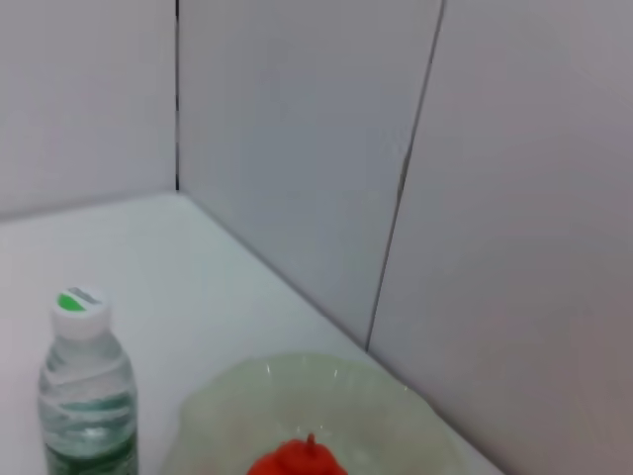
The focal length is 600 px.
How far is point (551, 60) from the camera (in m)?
0.381
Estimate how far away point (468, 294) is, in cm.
49.2
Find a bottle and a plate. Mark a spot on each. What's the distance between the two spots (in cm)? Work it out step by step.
Bottle: pixel (87, 397), depth: about 35.5 cm
Plate: pixel (326, 397), depth: about 49.9 cm
Difference across the image: about 14.7 cm
Depth difference = 49.9 - 35.5 = 14.4 cm
Straight-line distance = sqrt(difference across the image^2 + depth difference^2) = sqrt(14.7^2 + 14.4^2) = 20.6 cm
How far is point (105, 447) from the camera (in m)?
0.369
